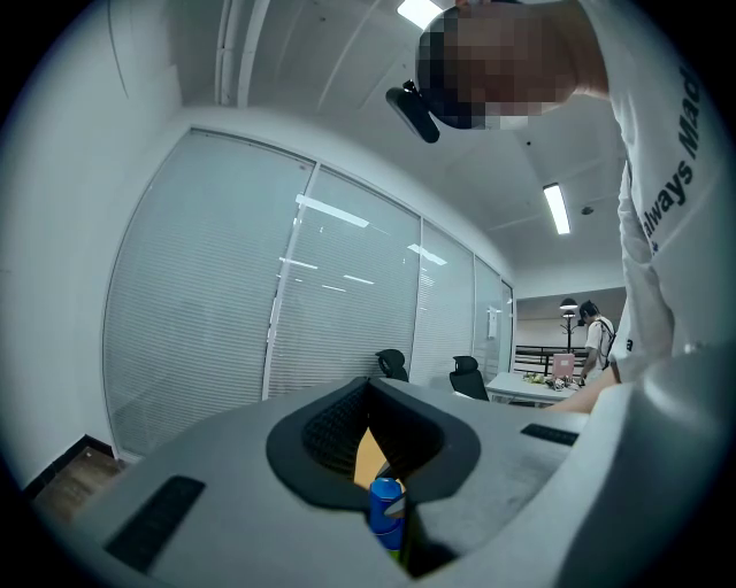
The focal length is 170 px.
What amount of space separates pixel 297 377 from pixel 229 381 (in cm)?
39.6

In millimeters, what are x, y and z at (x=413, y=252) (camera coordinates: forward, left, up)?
(1537, -420, 399)

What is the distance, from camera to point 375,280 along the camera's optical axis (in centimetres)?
129.4

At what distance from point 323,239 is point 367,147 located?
3.744ft

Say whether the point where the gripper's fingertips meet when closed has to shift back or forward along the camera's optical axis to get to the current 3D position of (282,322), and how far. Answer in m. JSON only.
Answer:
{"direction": "forward", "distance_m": 0.835}

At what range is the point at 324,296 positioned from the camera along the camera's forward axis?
3.578 ft

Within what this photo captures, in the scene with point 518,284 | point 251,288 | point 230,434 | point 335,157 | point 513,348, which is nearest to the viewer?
point 230,434

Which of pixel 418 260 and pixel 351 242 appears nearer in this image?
pixel 351 242

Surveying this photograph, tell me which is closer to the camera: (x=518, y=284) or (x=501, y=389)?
(x=501, y=389)

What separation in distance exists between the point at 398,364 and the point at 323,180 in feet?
4.796

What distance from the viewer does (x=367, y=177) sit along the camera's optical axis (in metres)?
1.349

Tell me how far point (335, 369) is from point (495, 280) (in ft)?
9.346

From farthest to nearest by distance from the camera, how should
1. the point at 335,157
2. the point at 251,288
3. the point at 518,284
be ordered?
the point at 518,284, the point at 335,157, the point at 251,288

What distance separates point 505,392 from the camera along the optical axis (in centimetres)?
124.0

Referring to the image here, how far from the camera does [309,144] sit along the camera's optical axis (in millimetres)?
1091

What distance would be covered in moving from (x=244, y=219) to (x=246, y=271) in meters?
0.321

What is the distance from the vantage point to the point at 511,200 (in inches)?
83.71

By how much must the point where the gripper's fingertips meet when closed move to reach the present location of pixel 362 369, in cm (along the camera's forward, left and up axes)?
(106.8, 4.2, -47.4)

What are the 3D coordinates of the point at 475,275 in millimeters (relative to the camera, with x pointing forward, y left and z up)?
(2137, -1470, 278)

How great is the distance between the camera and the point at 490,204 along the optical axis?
2.339 metres

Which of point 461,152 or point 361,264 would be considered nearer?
point 361,264

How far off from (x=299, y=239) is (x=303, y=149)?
0.773 m

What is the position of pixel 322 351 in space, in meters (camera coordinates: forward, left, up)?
(1.049, 0.285, -0.359)

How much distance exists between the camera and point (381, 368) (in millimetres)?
1153

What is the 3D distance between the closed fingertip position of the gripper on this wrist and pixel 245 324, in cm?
100.5

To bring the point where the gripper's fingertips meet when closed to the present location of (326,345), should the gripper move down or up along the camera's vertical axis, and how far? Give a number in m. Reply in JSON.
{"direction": "down", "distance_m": 0.264}

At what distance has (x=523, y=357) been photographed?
9.932ft
